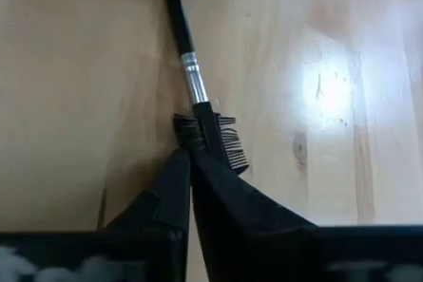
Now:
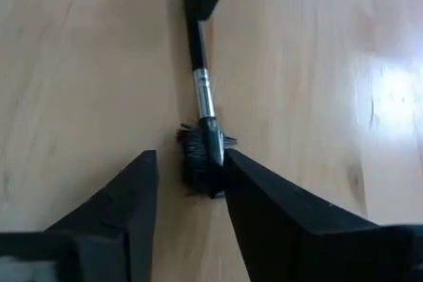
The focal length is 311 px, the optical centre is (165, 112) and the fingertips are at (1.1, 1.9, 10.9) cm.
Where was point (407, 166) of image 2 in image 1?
[343, 143]
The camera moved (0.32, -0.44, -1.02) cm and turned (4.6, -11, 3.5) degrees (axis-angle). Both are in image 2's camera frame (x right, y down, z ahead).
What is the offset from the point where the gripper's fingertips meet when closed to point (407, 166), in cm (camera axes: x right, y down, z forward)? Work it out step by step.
Same point in image 1: (343, 143)
Lens distortion: small
With the camera's turn undone = (343, 143) rotated by (-4.6, 11, -3.5) degrees = (439, 160)
Parallax in x = 439 - 407 = 32 px
Pixels from centre = 439 - 165 = 274 px
Depth = (focal length × move right - pixels from centre × move ahead) / parallax = (311 × 0.32 - 274 × (-1.02)) / 32 = (99.52 - (-279.48)) / 32 = 379 / 32 = 11.8 cm
Right of the camera = (x - centre x) × depth / focal length = (407 - 165) × 11.8 / 311 = 9.2 cm
Down from the camera = (y - centre y) × depth / focal length = (166 - 112) × 11.8 / 311 = 2.0 cm
Offset = (right, down, depth) - fingertips = (9.2, 2.0, 11.8) - (1.1, 1.9, 10.9) = (8.1, 0.1, 0.9) cm
Would the fingertips close on that exact spot? no
